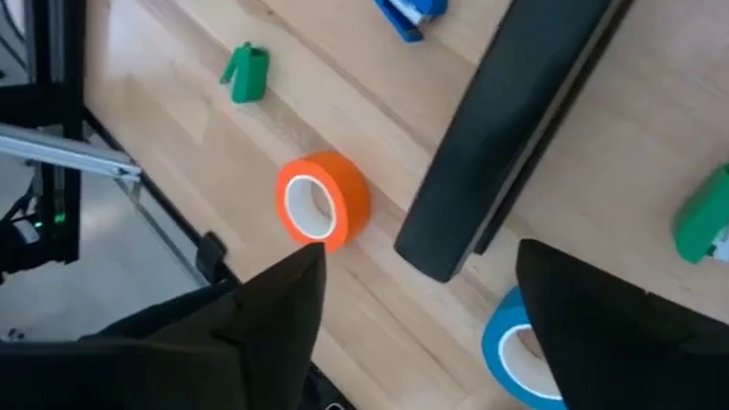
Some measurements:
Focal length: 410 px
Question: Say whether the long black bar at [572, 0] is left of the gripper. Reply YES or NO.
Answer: NO

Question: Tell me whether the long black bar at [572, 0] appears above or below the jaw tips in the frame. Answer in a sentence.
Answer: In the frame, the long black bar at [572, 0] is above the jaw tips.

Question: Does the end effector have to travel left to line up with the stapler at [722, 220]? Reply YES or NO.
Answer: NO

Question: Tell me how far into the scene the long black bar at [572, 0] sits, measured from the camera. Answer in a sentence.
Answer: Relative to the camera, the long black bar at [572, 0] sits at a depth of 132 mm.

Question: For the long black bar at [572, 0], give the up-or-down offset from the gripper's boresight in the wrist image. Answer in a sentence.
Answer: In the end effector frame, the vertical misalignment between the approach axis and the long black bar at [572, 0] is 65 mm up.

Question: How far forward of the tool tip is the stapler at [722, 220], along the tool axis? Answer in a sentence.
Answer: The fingertips would come level with the stapler at [722, 220] after a forward move of 38 mm.

